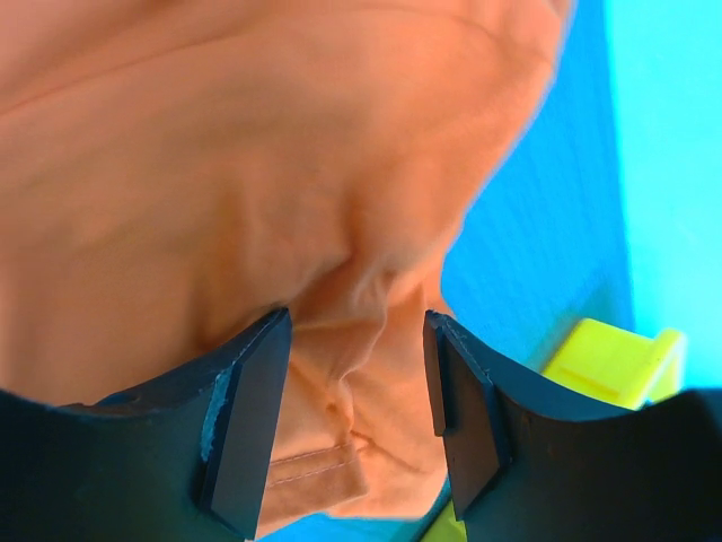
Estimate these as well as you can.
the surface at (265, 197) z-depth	13.2 cm
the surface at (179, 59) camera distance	10.6 cm
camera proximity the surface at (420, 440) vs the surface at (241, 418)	the surface at (241, 418)
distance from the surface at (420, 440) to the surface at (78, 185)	16.8 cm
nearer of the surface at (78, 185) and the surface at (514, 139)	the surface at (78, 185)
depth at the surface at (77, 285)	11.0 cm
